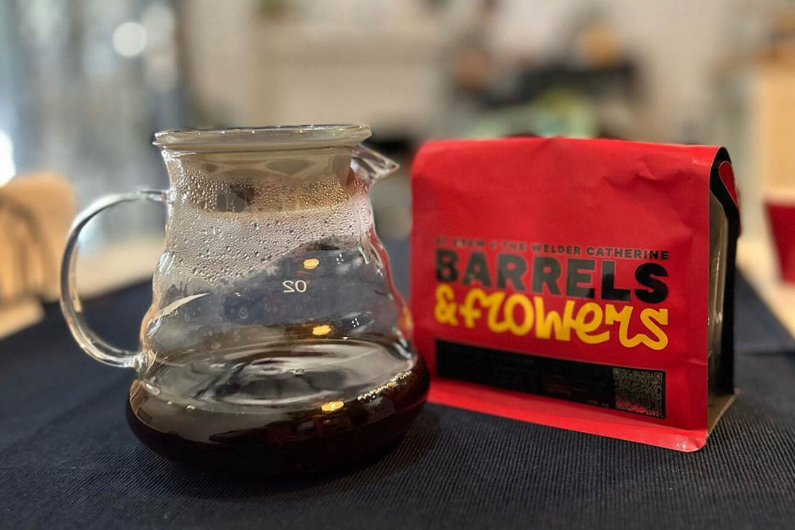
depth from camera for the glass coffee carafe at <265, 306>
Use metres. About 0.442 metres.
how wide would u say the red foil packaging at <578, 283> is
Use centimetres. About 13.0 centimetres.
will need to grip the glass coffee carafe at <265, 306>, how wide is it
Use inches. About 5.5 inches.
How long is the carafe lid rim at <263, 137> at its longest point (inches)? About 3.4 inches.
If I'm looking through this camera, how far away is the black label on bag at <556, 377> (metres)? About 0.479 metres.
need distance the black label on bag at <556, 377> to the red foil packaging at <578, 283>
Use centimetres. About 4.4 centimetres.
